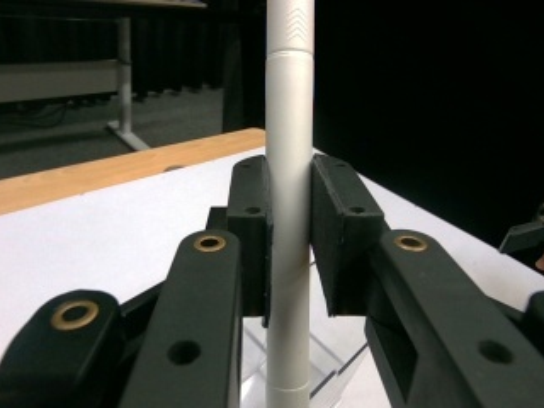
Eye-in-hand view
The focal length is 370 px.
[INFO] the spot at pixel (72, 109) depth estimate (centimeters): 212
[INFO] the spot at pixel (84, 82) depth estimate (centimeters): 167
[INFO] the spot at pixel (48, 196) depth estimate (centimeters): 45
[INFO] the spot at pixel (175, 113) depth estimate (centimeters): 233
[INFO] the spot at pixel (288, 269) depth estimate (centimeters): 10
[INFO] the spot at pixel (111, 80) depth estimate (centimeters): 175
